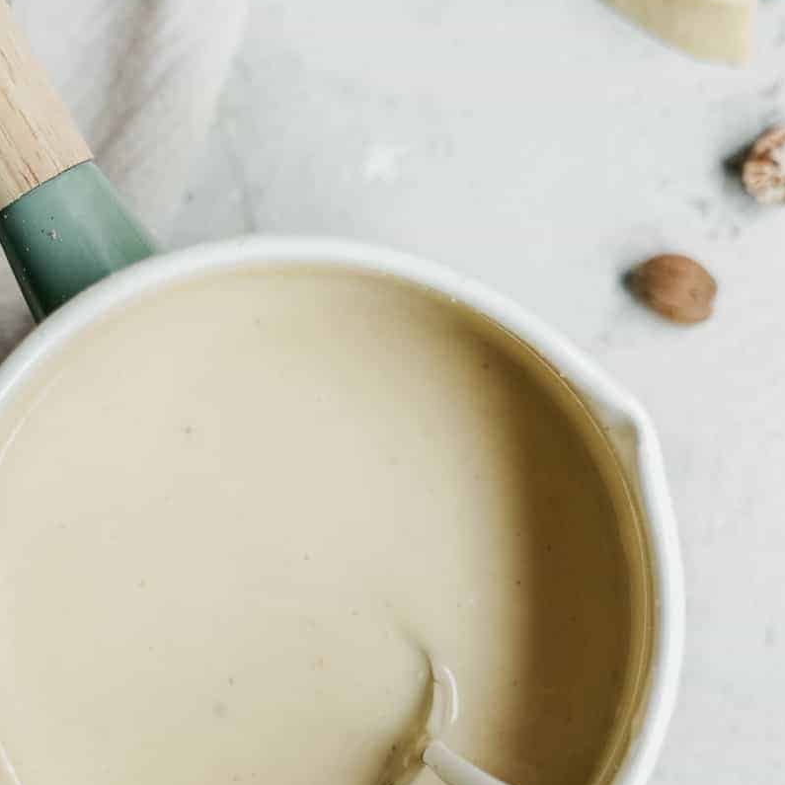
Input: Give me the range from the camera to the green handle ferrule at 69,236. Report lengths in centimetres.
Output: around 42 cm
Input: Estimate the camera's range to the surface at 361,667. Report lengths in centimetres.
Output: around 45 cm
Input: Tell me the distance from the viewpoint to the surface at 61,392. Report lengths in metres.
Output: around 0.44 m
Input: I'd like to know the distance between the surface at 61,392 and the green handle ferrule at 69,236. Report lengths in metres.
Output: around 0.04 m
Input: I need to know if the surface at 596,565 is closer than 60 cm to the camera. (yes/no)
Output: yes
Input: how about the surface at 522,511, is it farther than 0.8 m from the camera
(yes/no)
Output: no
